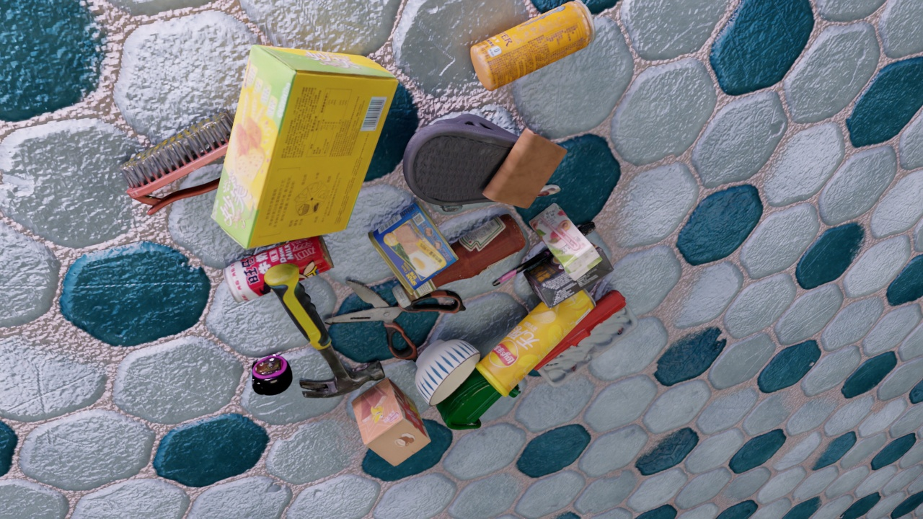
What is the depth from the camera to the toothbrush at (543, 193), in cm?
95.2
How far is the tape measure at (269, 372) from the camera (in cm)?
96.8
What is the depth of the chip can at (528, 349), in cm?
107.6
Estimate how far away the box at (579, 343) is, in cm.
116.5
